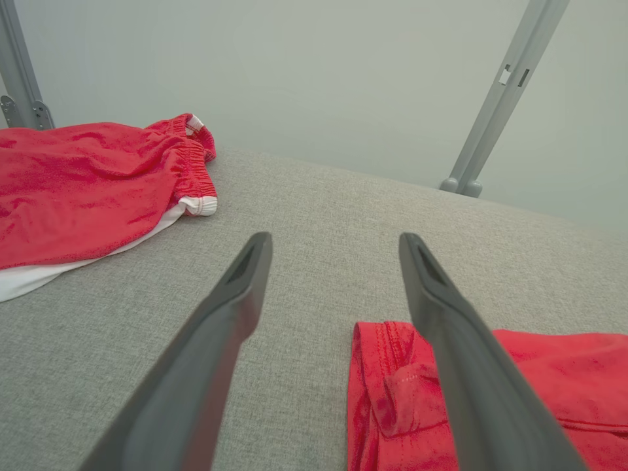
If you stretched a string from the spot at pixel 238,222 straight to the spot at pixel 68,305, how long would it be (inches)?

about 5.4 inches

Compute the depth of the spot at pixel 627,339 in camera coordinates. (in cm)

about 22.7 centimetres

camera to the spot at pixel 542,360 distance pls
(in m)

about 0.208 metres

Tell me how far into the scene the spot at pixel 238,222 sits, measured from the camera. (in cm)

about 29.3 centimetres

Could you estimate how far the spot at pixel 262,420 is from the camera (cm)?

about 17.8 centimetres

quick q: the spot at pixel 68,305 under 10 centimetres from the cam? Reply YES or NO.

NO

